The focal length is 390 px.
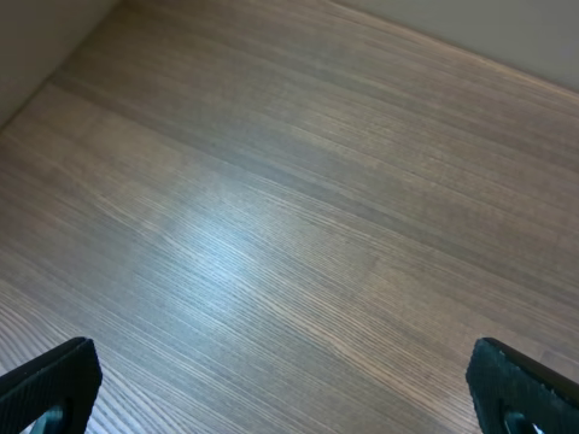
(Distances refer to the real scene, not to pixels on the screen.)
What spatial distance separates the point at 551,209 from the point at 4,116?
2.077 ft

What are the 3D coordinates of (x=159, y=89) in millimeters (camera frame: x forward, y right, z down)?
(485, -161, -158)

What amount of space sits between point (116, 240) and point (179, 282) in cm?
8.7

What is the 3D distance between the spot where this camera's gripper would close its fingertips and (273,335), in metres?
0.284

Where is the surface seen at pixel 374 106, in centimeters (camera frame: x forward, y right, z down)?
(45.0, 9.8, -12.7)

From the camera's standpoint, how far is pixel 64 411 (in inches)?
3.24

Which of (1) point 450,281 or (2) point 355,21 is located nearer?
(1) point 450,281

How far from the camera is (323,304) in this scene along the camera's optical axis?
1.230 ft

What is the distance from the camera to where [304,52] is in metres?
0.487

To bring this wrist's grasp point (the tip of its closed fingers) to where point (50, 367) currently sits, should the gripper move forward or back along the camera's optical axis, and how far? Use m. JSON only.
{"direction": "back", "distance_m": 0.019}

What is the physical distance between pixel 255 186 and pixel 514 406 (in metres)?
0.364

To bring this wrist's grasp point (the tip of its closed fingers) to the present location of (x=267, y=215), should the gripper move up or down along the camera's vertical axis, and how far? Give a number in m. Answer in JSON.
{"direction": "up", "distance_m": 0.036}

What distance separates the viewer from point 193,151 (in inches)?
17.63

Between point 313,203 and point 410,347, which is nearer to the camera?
point 410,347

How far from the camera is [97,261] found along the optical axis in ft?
1.343

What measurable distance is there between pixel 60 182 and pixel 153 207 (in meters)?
0.121

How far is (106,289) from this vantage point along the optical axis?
0.397 meters

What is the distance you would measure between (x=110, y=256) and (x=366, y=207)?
0.272 m

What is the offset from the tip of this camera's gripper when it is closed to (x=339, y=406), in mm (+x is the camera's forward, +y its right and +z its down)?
(247, 45, 133)

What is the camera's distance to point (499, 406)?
83 millimetres

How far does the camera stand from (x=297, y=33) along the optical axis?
1.638 feet

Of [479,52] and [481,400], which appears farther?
[479,52]

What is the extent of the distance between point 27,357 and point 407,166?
16.96 inches

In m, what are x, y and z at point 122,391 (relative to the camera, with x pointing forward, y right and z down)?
(0.361, -0.156, 0.162)

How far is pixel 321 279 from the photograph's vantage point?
0.384 meters

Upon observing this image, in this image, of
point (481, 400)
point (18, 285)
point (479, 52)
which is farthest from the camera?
point (479, 52)

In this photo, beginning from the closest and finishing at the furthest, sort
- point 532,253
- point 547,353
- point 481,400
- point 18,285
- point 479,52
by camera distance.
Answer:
point 481,400 < point 547,353 < point 532,253 < point 18,285 < point 479,52
